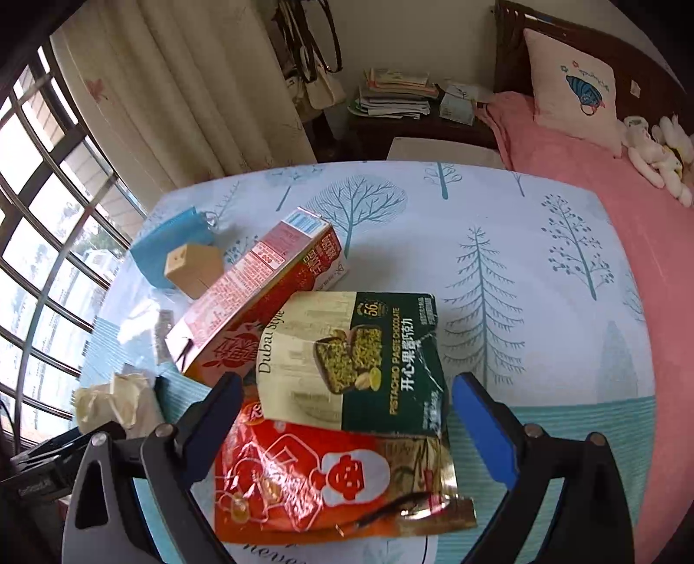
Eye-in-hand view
farther object (the spot at pixel [416, 457] | the spot at pixel [389, 260]):
The spot at pixel [389, 260].
farther object (the spot at pixel [407, 430] | the spot at pixel [336, 240]):
The spot at pixel [336, 240].
farther object (the spot at pixel [213, 293] | the spot at pixel [299, 349]):
The spot at pixel [213, 293].
measured depth of the spot at pixel [199, 140]:
400 mm.
distance from the spot at pixel [336, 240] to the spot at pixel [213, 293]:
90 mm.
